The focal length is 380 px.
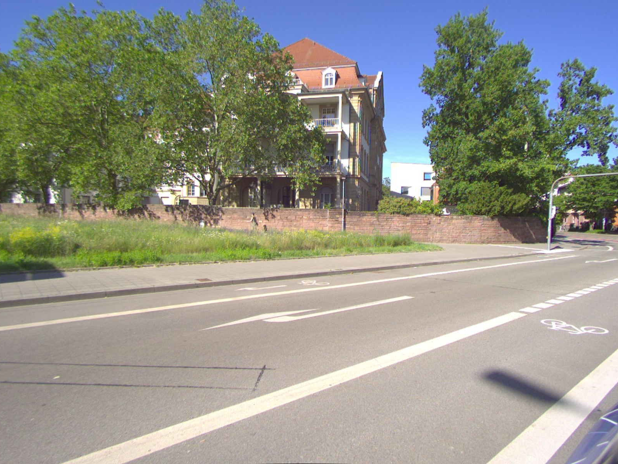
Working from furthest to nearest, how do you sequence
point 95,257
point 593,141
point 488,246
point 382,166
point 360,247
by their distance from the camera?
point 382,166 > point 593,141 > point 488,246 > point 360,247 > point 95,257

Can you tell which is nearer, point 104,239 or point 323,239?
point 104,239

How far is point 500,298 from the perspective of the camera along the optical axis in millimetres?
8319

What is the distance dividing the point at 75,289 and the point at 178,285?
2.07 m

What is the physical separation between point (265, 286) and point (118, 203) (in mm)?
28308

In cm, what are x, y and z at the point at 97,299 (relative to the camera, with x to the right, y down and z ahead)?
(-421, 128, 761)

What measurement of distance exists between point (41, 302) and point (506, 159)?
34738 millimetres

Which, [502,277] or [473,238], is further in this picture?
[473,238]

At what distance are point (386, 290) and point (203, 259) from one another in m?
6.39

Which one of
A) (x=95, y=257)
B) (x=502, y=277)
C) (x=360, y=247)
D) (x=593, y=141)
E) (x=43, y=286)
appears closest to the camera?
(x=43, y=286)

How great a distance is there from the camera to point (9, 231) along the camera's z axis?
40.2 feet

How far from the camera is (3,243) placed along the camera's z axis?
418 inches

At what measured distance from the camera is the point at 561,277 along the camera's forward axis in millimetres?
12137

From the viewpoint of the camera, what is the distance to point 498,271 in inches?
535

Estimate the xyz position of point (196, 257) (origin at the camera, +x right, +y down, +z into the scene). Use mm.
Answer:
(-3734, 803, 12643)

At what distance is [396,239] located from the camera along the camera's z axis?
2183 centimetres

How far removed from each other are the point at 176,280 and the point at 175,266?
2.14 metres

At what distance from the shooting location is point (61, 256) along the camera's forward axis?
36.2ft

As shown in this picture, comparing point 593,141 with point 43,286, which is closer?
point 43,286

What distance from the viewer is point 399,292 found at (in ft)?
29.0

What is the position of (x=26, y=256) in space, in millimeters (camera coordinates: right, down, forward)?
(-7976, 660, 10757)

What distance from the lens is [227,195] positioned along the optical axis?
151 feet

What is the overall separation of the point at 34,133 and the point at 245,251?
30729 millimetres
